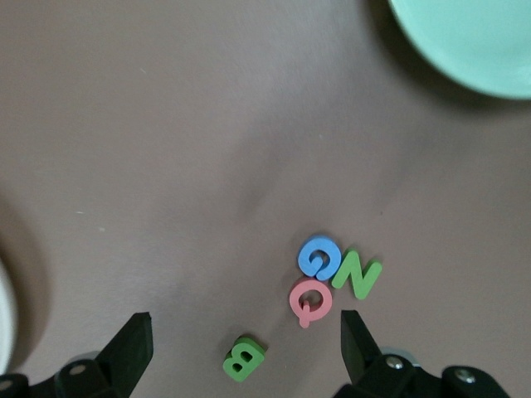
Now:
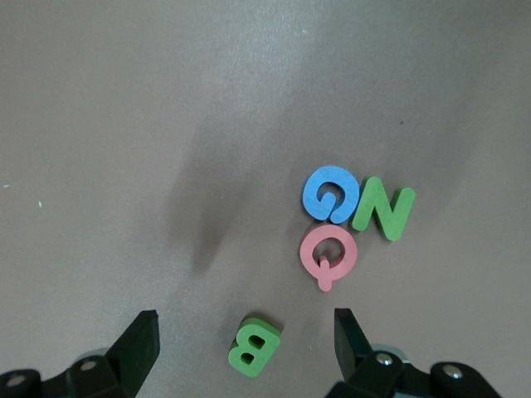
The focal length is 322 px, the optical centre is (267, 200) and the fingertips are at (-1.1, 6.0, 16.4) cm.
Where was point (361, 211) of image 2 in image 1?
[340, 274]
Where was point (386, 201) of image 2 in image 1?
[359, 269]
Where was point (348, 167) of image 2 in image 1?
[336, 241]
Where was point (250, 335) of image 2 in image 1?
[242, 351]
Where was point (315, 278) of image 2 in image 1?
[298, 316]
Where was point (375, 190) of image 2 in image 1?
[353, 260]
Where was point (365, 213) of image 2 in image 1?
[342, 276]
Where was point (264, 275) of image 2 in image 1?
[259, 308]
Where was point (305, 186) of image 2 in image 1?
[301, 250]
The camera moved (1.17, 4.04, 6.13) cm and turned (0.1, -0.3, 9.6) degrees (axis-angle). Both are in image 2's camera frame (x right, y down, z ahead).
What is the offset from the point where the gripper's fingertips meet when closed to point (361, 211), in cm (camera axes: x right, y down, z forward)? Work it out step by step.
Match in image 1: (340, 274)
Lens distortion: small
Corrected for the turn = (340, 274) rotated by (-0.1, 0.3, -9.6) degrees = (353, 261)
Shift in y = 261 − 211 = 50 px
Pixels from centre = 261 − 200 = 61 px
Depth = (focal length × move down − pixels from centre × move ahead) / shift = (322 × 4.04 − 61 × 6.13) / 50 = (1300.88 − 373.93) / 50 = 926.95 / 50 = 18.5 cm
Right of the camera = (x − centre x) × depth / focal length = (361 − 267) × 18.5 / 322 = 5.4 cm
Down from the camera = (y − centre y) × depth / focal length = (211 − 200) × 18.5 / 322 = 0.6 cm
Offset = (right, down, depth) − fingertips = (5.4, 0.6, 18.5) − (-1.1, 6.0, 16.4) = (6.5, -5.4, 2.1) cm
Between the fingers? no
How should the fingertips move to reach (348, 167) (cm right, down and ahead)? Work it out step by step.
Match in image 1: (336, 241)
Lens distortion: small
Corrected for the turn = (336, 241) rotated by (-0.1, 0.3, -9.6) degrees = (344, 229)
Shift in y = 229 − 167 = 62 px
Pixels from centre = 229 − 200 = 29 px
Depth = (focal length × move down − pixels from centre × move ahead) / shift = (322 × 4.04 − 29 × 6.13) / 62 = (1300.88 − 177.77) / 62 = 1123.11 / 62 = 18.1 cm
Right of the camera = (x − centre x) × depth / focal length = (348 − 267) × 18.1 / 322 = 4.6 cm
Down from the camera = (y − centre y) × depth / focal length = (167 − 200) × 18.1 / 322 = -1.9 cm
Offset = (right, down, depth) − fingertips = (4.6, -1.9, 18.1) − (-1.1, 6.0, 16.4) = (5.7, -7.9, 1.7) cm
Between the fingers? no
